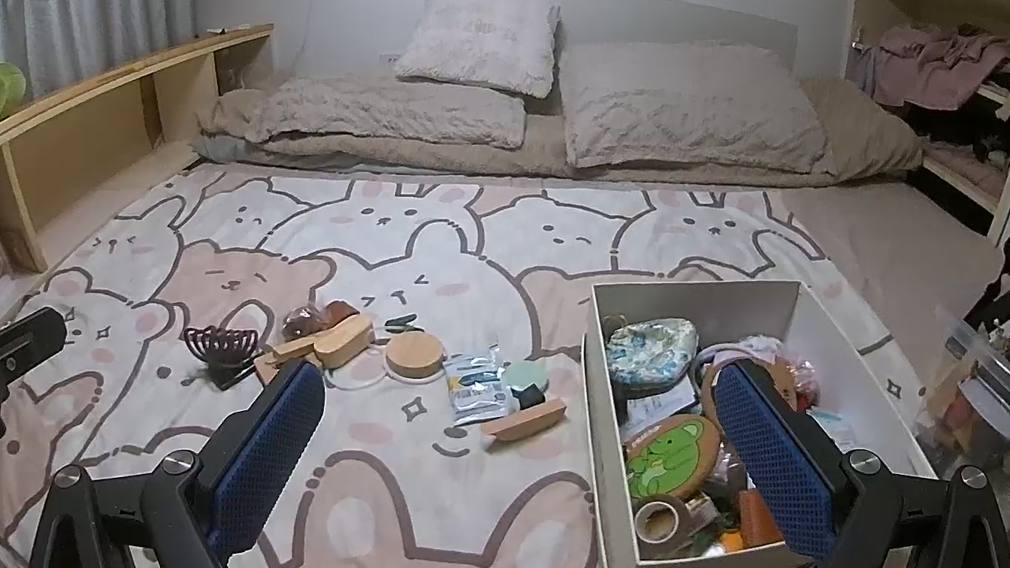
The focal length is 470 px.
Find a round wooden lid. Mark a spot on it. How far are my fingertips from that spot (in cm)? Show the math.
Where the fingertips would meet: pixel (526, 358), depth ≈ 12.9 cm
Round wooden lid: pixel (415, 355), depth ≈ 51.0 cm
Forward = object depth − fingertip depth = 51.0 − 12.9 = 38.1 cm
Right of the fingertips ≈ -12.4 cm
Down from the fingertips ≈ 10.7 cm
Distance = √(forward² + right² + down²) = √(38.1² + (-12.4)² + 10.7²) = 41.5 cm
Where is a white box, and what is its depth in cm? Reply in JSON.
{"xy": [724, 310], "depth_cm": 49.4}
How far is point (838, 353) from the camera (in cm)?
38.9
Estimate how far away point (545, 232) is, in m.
0.79
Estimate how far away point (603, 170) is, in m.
1.01
